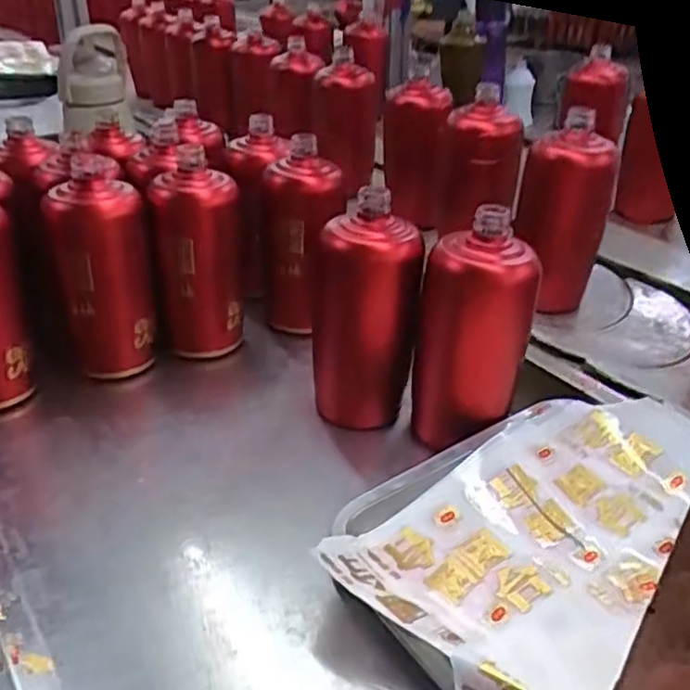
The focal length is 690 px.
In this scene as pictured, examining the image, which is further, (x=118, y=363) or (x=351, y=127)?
(x=351, y=127)

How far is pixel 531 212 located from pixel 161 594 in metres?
0.470

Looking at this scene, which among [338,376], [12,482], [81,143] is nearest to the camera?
[12,482]

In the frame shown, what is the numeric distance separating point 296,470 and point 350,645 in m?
0.148

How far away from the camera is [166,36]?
150.0cm

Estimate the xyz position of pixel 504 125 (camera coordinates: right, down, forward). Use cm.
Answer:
(17.3, -23.7, 74.7)

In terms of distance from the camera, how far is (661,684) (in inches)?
9.49

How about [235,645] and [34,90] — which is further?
[34,90]

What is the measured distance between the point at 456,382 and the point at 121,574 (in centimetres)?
27.4

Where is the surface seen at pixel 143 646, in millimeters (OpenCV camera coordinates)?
(-115, 173, 396)

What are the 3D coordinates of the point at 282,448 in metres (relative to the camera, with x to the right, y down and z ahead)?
(-0.051, 0.084, 0.561)

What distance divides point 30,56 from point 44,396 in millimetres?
1186

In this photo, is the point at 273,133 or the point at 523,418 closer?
the point at 523,418

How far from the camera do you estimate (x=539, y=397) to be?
0.567 metres

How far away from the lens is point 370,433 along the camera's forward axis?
1.929 feet

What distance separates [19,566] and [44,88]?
1267mm

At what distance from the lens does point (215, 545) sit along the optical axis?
1.501 ft

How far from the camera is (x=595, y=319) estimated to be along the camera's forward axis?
713 mm

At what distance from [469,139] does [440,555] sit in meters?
0.477

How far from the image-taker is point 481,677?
0.352m

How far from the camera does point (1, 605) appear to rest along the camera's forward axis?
1.355 ft

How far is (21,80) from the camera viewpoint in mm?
1443

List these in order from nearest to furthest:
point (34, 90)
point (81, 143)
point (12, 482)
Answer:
point (12, 482), point (81, 143), point (34, 90)
